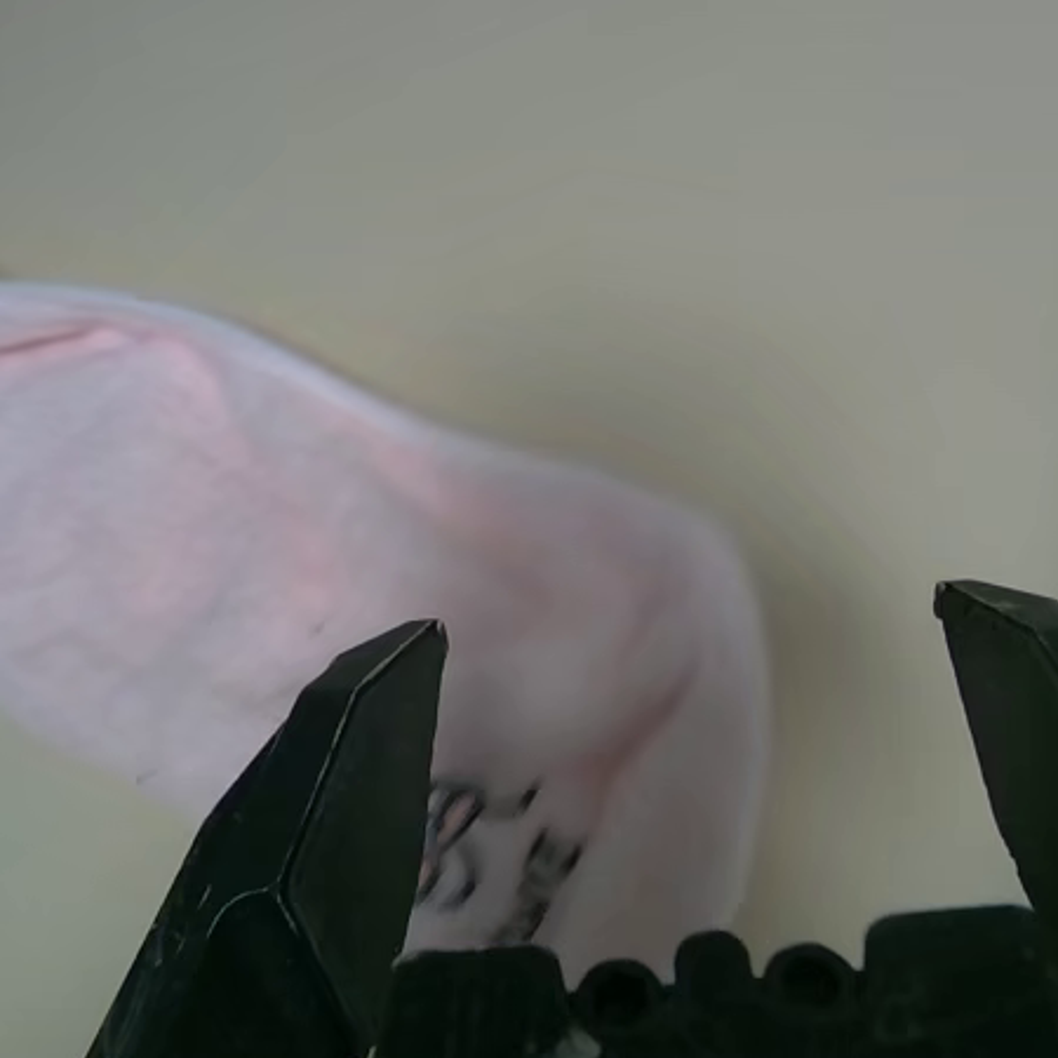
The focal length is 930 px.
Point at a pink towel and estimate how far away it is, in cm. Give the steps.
Pixel: (125, 516)
Edge pixels: (185, 812), (356, 389)
Span in pixels = √((356 - 185)² + (812 - 389)²) = 456 px
Real span ≈ 12.0 cm
Distance from the camera = focal length × real span / span in pixels = 930 × 12.0 / 456 = 24.5 cm
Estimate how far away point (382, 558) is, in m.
0.242
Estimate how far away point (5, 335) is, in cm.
29.5
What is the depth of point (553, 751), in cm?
21.4
